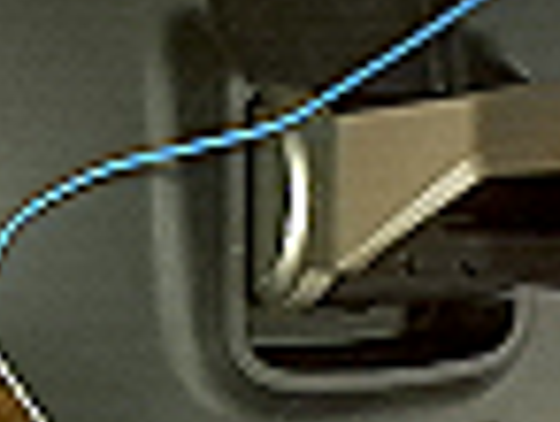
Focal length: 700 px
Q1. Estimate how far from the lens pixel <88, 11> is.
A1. About 39.9 cm.

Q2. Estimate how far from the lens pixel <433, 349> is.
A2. About 47.3 cm.

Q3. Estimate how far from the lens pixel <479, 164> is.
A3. About 28.2 cm.

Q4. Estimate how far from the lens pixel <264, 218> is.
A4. About 36.8 cm.

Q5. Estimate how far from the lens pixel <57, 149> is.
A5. About 38.7 cm.

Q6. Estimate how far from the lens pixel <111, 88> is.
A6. About 40.1 cm.

